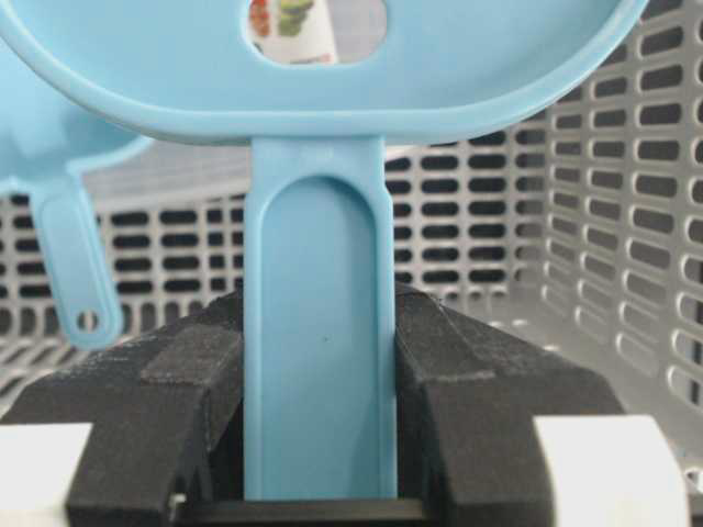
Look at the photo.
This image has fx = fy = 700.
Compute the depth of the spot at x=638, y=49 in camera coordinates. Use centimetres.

about 31.9 centimetres

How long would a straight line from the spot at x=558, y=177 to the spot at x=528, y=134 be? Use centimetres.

about 3.7 centimetres

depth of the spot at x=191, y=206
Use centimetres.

about 42.1 centimetres

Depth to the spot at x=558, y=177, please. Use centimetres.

about 40.2 centimetres

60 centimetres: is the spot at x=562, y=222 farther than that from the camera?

no

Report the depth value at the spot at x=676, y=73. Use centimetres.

about 31.2 centimetres

